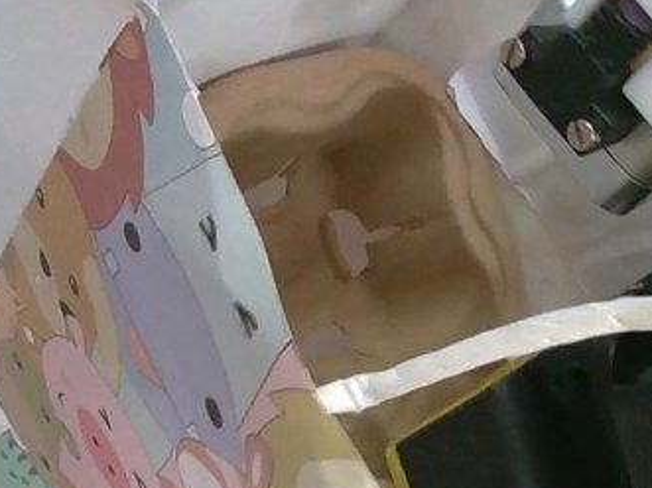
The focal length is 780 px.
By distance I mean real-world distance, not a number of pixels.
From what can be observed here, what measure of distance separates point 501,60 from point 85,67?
34.2cm

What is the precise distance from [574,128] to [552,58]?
0.042 feet

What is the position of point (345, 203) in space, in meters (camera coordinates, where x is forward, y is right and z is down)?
(0.239, 0.006, -0.012)

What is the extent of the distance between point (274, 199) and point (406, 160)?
41 millimetres

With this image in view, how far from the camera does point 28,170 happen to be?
15.83 inches

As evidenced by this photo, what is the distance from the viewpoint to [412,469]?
0.158m

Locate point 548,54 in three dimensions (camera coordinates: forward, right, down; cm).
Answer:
(13.3, 3.9, -3.3)

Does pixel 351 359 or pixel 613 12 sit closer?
pixel 613 12

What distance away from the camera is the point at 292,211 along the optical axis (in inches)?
9.33

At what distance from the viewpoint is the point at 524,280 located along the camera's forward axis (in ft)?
0.722

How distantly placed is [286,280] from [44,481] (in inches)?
4.80

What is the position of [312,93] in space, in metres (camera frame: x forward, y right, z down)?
(0.200, -0.003, -0.038)

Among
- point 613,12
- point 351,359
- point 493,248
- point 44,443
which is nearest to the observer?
point 613,12

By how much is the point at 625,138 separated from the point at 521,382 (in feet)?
0.155

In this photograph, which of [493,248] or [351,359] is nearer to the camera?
[493,248]

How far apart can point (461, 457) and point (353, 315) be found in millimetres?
104

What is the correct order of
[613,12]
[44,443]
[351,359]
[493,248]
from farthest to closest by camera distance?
[44,443] → [351,359] → [493,248] → [613,12]

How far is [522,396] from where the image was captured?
0.135 meters

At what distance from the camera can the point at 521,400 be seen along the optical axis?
135mm

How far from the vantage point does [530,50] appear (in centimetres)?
13.6

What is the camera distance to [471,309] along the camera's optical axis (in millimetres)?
224

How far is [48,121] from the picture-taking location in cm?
41.7
